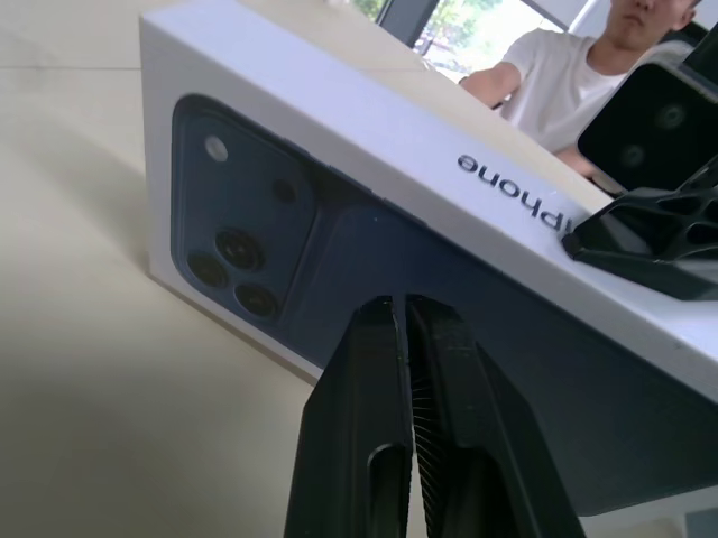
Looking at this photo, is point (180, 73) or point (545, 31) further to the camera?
point (545, 31)

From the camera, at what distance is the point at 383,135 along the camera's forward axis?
0.09m

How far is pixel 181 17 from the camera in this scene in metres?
0.10

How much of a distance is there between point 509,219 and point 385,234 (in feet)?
0.09

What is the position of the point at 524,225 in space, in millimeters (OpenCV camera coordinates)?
(35, -10, 94)

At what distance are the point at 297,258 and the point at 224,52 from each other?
52 mm

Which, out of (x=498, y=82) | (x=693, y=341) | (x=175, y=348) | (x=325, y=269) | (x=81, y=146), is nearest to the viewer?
(x=693, y=341)

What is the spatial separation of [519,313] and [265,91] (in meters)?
0.07

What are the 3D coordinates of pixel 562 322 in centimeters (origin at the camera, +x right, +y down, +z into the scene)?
(4.5, 1.1, 9.7)

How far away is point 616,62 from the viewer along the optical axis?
35.92 inches

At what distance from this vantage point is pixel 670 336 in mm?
88

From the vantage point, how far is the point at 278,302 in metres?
0.14

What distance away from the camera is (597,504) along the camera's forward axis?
12.8 centimetres

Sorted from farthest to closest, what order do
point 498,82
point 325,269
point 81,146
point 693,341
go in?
point 498,82 > point 81,146 > point 325,269 > point 693,341

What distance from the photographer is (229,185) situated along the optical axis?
11.2 centimetres

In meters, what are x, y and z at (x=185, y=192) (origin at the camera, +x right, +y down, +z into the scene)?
(-0.047, -0.021, 0.120)

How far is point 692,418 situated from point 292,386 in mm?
116

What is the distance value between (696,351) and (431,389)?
0.06 m

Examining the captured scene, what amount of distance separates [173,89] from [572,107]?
1.04 metres

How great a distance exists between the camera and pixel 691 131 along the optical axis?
0.15 meters

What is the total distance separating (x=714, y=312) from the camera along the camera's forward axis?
3.76 inches

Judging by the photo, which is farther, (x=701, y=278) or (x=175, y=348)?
(x=175, y=348)
